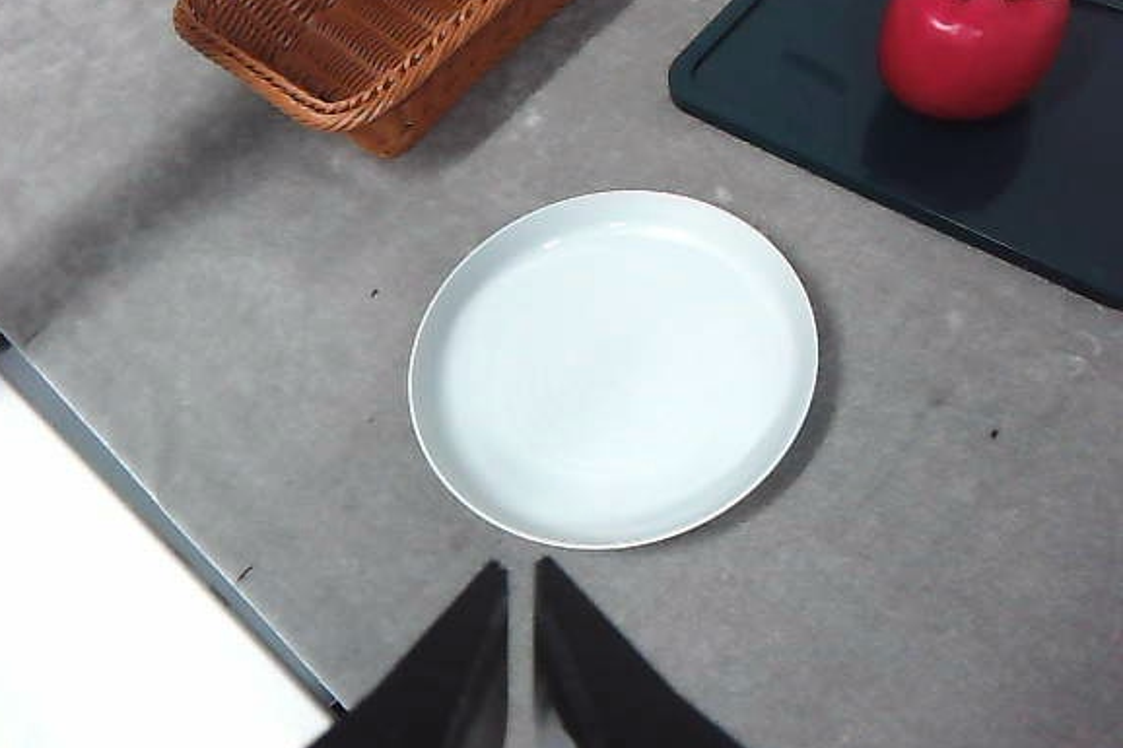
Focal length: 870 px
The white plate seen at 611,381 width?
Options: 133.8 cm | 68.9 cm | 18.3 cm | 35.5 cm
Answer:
18.3 cm
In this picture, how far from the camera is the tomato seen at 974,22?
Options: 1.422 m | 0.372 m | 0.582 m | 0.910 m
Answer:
0.372 m
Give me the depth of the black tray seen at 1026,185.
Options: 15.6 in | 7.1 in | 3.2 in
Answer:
15.6 in
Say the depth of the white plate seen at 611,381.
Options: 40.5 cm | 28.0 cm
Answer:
40.5 cm
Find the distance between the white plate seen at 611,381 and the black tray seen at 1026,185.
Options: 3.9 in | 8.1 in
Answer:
8.1 in
